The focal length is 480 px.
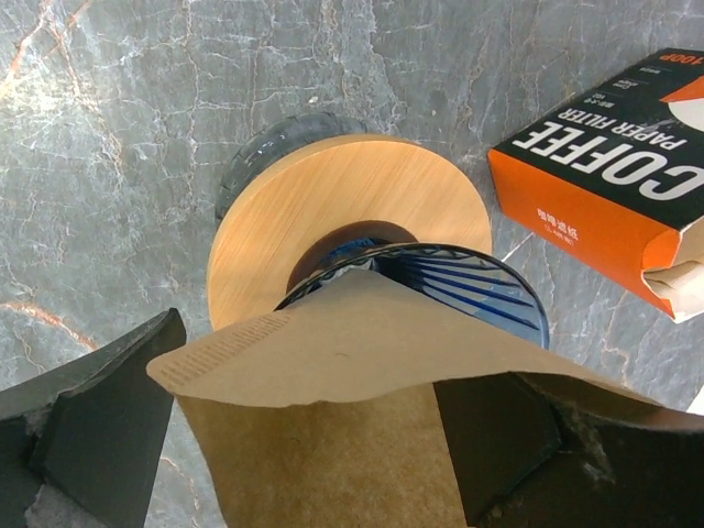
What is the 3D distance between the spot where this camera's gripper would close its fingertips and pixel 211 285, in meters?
0.045

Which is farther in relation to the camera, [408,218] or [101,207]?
[101,207]

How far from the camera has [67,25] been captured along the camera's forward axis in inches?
8.04

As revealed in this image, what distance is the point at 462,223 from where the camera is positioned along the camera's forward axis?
0.197 m

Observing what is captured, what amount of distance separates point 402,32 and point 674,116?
14.9 centimetres

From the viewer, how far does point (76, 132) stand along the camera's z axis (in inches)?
8.85

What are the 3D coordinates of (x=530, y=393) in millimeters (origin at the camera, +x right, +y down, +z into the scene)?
(31, 22, 85)

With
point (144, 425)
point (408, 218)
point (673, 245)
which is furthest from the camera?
point (673, 245)

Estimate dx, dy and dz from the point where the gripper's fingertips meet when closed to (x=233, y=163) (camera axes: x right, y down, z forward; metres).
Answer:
(-0.051, -0.073, 0.111)

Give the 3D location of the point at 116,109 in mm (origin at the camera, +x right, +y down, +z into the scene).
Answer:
(-118, -77, 226)

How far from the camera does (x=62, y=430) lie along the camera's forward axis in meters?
0.072

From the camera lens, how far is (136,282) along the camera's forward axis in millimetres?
272

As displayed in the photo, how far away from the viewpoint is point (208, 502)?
0.382 m

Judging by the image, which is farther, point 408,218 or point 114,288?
point 114,288

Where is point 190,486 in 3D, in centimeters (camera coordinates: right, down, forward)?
(-12.8, 17.7, 36.6)

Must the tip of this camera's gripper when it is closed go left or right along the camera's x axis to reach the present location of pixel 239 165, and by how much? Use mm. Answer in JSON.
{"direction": "left", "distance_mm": 48}

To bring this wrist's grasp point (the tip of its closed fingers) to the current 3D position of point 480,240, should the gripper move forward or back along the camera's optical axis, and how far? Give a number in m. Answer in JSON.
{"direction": "forward", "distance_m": 0.055}

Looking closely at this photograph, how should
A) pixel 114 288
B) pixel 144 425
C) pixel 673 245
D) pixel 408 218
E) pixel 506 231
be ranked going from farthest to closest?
pixel 506 231, pixel 114 288, pixel 673 245, pixel 408 218, pixel 144 425

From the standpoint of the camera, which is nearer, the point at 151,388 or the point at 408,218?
the point at 151,388

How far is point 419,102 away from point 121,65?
16.2 centimetres

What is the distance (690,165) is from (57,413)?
26.4cm

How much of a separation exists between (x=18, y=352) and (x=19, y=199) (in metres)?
0.099

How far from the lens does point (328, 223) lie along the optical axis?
175 millimetres

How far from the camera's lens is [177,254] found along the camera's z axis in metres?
0.273

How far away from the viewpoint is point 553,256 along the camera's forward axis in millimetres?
377

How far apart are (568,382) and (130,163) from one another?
229 mm

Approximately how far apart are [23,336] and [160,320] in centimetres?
19.7
